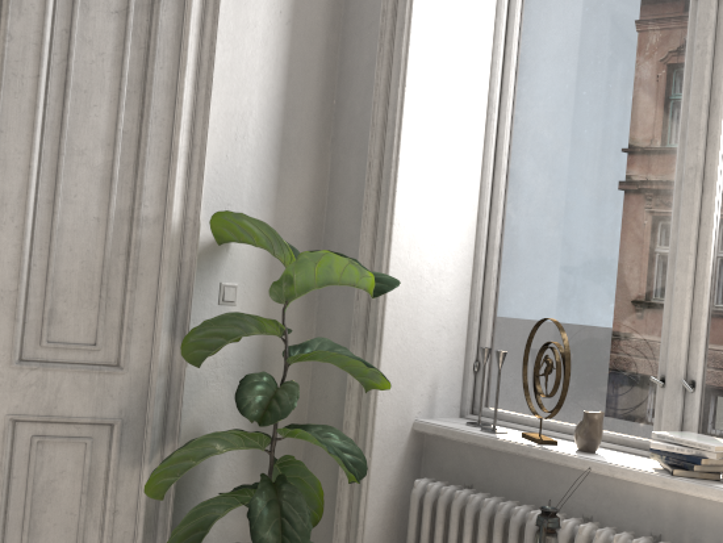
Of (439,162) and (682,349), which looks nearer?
(682,349)

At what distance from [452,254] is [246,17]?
1.17 meters

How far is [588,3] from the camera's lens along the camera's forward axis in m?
4.25

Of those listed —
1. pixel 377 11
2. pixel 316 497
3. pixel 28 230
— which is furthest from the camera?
pixel 377 11

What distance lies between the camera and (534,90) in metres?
4.40

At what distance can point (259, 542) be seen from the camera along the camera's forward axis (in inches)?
142

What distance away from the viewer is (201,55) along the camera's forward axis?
3968 mm

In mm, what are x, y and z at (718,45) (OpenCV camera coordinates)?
(1170, -743, 3844)

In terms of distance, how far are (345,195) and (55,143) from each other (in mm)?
1102

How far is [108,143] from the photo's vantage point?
3883 millimetres

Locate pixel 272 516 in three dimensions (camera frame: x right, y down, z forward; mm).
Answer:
(-278, 763, 3659)

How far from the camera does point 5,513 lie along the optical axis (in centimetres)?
381

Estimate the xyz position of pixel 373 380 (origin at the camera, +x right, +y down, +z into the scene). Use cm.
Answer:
(4, 37, 399)

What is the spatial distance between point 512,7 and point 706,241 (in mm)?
1241

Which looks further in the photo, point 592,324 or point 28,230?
point 592,324

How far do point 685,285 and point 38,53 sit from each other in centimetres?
225

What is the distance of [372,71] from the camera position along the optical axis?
14.1 feet

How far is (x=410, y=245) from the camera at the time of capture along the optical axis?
13.9ft

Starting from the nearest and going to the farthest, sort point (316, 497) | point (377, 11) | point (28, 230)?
point (28, 230) → point (316, 497) → point (377, 11)

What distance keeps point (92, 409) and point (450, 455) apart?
1299 mm

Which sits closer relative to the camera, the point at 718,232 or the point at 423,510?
the point at 718,232

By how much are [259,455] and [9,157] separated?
141 centimetres

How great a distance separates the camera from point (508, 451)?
401 centimetres
